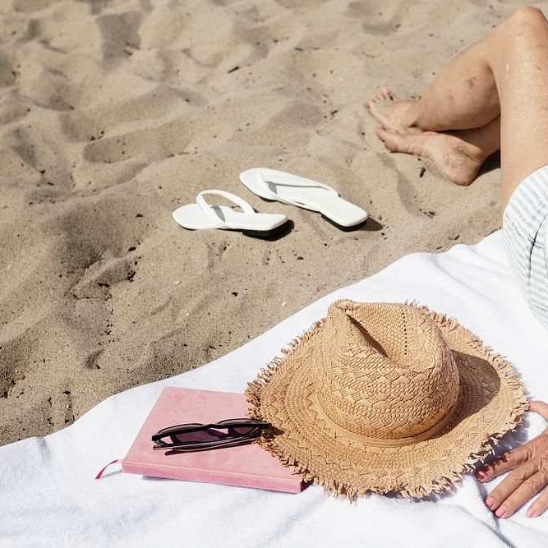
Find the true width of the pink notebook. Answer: That'd be about 0.12 m.
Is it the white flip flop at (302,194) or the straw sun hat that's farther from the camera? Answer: The white flip flop is further away.
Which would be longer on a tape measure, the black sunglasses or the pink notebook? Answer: Looks like the pink notebook.
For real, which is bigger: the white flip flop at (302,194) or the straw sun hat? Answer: The straw sun hat is physically larger.
